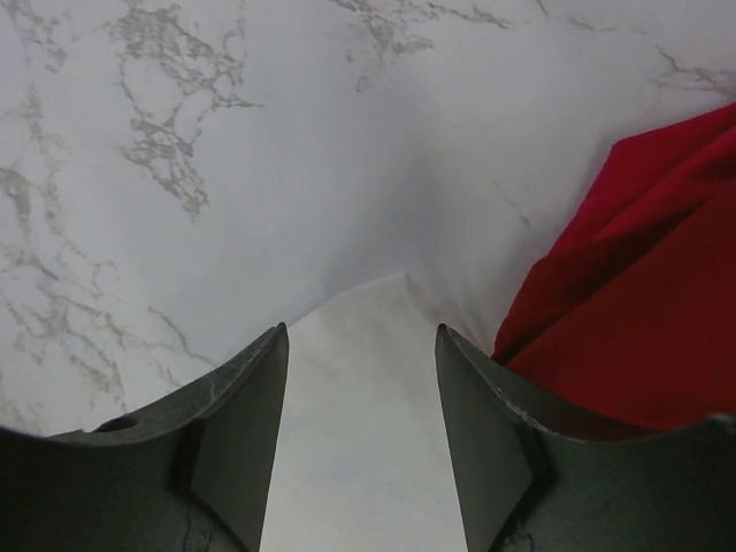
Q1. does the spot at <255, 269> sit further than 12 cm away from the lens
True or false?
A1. true

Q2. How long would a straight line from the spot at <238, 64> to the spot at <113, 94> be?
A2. approx. 6.1 cm

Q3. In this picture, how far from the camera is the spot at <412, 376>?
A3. approx. 18.0 cm

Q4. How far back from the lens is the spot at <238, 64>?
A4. approx. 18.5 cm

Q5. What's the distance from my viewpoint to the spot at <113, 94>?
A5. approx. 19.7 cm

